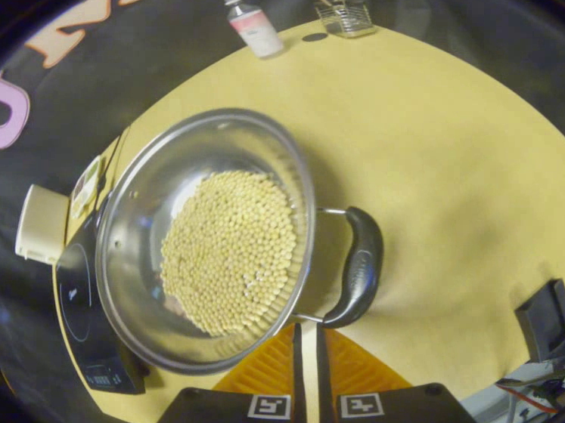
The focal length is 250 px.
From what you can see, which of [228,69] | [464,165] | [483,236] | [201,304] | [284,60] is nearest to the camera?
[483,236]

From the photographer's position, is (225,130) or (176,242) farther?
(176,242)

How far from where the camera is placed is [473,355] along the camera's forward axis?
0.12 m

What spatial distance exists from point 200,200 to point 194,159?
59 mm

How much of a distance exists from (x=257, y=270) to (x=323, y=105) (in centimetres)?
24.1

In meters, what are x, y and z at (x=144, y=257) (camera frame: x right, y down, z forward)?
(-0.190, 0.067, 0.286)

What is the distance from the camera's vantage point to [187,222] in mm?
284

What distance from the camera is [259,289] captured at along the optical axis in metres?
0.21

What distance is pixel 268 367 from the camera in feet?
0.28

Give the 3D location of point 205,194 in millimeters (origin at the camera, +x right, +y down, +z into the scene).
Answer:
(-94, -25, 285)

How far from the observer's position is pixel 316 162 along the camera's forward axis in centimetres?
25.2

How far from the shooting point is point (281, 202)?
0.792 ft

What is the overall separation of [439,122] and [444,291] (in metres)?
0.20

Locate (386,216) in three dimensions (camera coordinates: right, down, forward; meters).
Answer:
(0.092, 0.004, 0.202)

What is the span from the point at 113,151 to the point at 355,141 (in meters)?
0.59

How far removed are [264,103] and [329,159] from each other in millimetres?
164

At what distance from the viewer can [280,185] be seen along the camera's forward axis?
247 mm

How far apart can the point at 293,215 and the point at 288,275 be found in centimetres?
6.4

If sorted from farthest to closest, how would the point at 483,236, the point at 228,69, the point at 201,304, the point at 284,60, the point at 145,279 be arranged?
1. the point at 228,69
2. the point at 284,60
3. the point at 145,279
4. the point at 201,304
5. the point at 483,236

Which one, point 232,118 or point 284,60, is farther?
point 284,60

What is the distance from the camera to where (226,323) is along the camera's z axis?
0.22 metres

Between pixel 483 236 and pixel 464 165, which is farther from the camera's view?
pixel 464 165

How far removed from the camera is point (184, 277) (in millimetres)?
257
